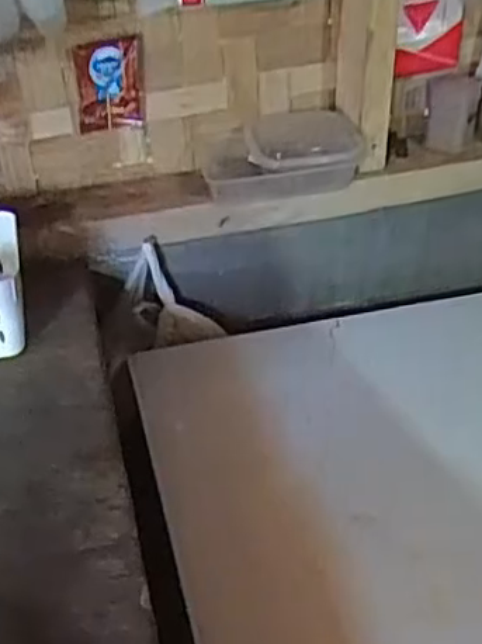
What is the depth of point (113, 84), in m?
0.917
